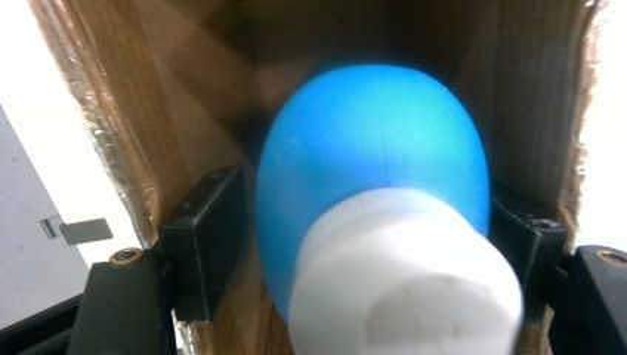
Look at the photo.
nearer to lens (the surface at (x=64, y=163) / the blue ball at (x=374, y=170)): the blue ball at (x=374, y=170)
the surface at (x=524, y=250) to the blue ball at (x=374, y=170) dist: 3.6cm
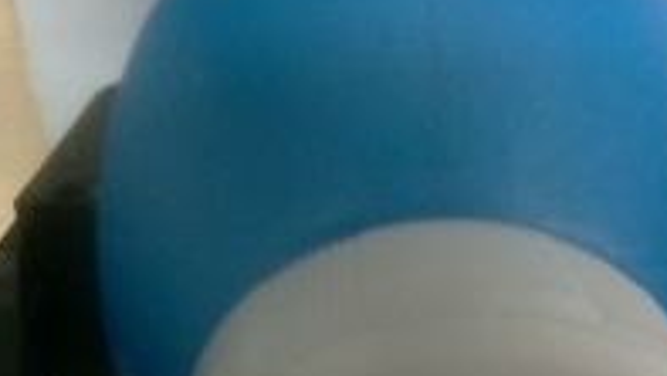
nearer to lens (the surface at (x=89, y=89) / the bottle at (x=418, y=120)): the bottle at (x=418, y=120)
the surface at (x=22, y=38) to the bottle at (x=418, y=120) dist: 38.0cm
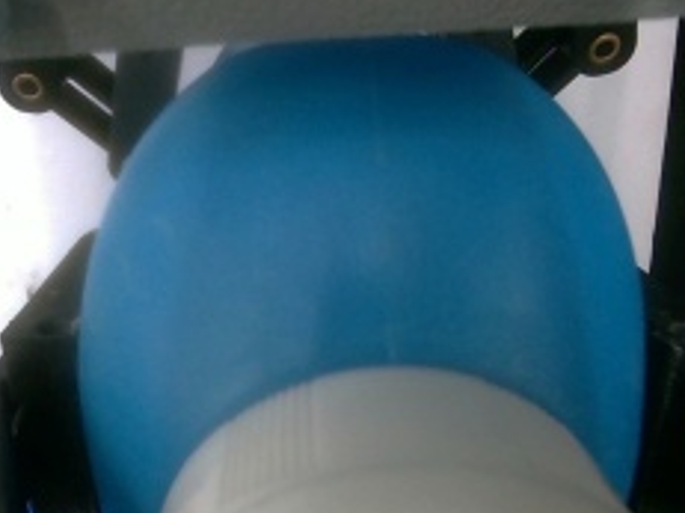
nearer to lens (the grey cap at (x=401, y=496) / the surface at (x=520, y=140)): the grey cap at (x=401, y=496)
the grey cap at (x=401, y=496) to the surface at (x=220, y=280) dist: 2.9cm
